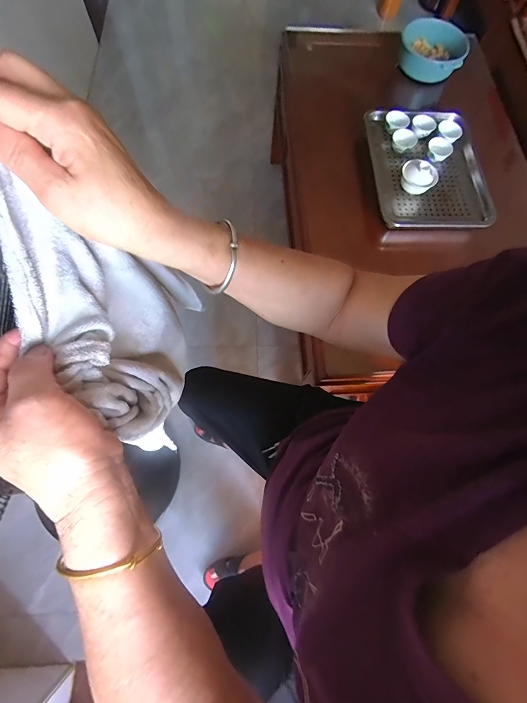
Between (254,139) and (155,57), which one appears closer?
(254,139)

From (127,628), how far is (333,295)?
305mm

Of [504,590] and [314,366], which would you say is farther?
[314,366]

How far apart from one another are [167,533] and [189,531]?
76 mm

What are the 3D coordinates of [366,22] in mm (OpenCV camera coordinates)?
(572, -1823, 1754)

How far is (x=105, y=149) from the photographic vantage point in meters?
0.187

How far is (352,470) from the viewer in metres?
0.255

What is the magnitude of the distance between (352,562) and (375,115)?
1.025 metres

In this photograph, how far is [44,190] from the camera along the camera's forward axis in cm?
18.6

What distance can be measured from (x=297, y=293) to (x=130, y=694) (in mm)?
313

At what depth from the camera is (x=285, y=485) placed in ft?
1.433

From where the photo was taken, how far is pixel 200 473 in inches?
41.06

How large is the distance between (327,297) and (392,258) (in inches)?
24.73

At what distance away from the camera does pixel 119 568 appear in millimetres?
200

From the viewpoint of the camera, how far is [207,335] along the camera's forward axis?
3.605 ft

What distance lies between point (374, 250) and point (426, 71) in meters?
0.573

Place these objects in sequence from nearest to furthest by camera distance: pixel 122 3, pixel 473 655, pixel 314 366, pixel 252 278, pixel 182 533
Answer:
pixel 473 655 < pixel 252 278 < pixel 314 366 < pixel 182 533 < pixel 122 3

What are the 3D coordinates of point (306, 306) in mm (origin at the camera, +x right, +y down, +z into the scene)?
(45, -47, 327)

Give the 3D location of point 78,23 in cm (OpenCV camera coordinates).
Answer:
(-72.8, -128.8, 124.2)

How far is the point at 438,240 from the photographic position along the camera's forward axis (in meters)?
0.811

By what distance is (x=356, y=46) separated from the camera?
3.191 ft

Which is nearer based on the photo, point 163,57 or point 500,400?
point 500,400

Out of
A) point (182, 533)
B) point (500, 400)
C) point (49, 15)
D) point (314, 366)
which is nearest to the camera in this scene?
point (500, 400)
